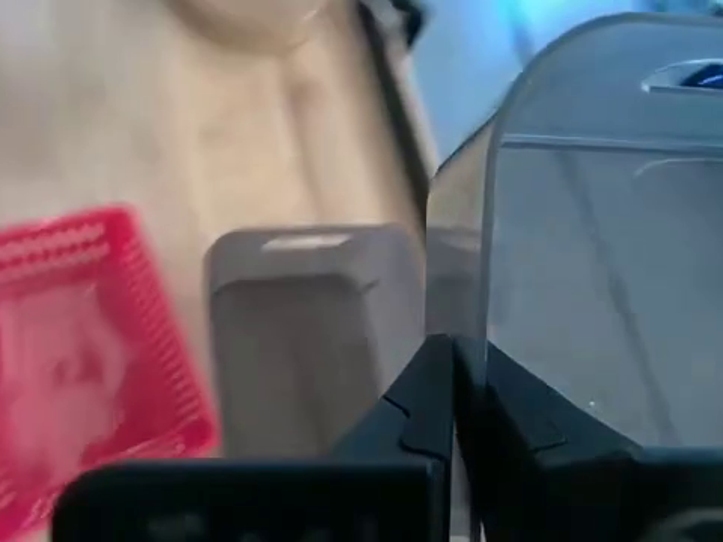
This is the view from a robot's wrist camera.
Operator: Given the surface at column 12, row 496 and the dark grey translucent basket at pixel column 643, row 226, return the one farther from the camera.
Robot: surface at column 12, row 496
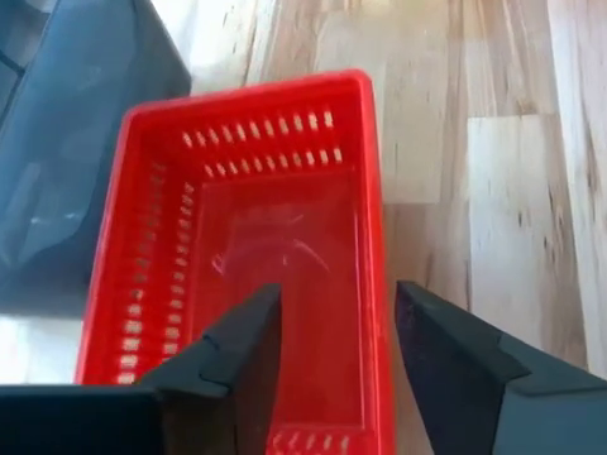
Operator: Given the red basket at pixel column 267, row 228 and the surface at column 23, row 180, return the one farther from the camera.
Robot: red basket at pixel column 267, row 228
